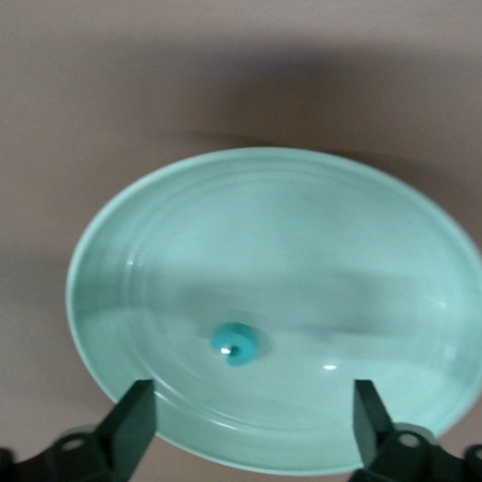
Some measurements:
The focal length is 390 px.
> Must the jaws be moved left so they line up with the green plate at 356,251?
no
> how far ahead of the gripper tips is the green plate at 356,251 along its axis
Looks like 17 mm.
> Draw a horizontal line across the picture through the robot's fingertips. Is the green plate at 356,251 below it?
No.
